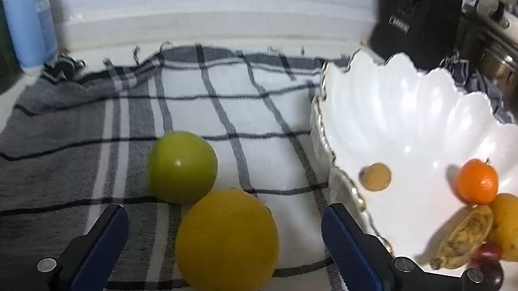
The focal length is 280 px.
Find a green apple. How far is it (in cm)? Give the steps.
Position in the image: (182, 167)
Endpoints: (175, 203), (189, 132)
Span in pixels = √((189 − 175)² + (203 − 132)²) = 72 px
True span ≈ 4.7 cm
Depth = focal length × true span ÷ span in pixels = 280 × 4.7 ÷ 72 = 18.3 cm
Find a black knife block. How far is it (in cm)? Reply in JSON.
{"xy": [421, 7], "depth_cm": 32.2}
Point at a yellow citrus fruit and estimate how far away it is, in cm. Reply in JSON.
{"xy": [227, 251], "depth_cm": 12.2}
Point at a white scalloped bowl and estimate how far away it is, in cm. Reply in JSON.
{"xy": [416, 107], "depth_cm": 25.4}
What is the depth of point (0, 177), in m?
0.179
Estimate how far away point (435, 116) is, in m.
0.250
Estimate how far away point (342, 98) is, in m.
0.225
